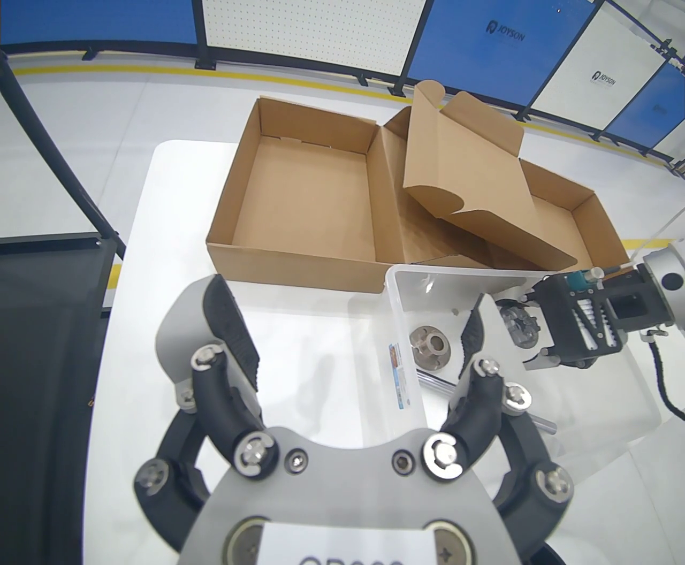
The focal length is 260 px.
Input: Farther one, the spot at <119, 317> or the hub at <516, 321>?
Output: the hub at <516, 321>
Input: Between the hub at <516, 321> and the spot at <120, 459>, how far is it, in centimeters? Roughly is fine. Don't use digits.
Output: forty-six centimetres
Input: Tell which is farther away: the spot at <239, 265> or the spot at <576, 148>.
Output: the spot at <576, 148>
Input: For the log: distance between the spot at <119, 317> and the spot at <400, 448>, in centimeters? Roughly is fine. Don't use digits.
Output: thirty-four centimetres
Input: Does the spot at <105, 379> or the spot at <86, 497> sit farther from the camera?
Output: the spot at <105, 379>
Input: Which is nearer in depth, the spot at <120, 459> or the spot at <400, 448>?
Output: the spot at <400, 448>
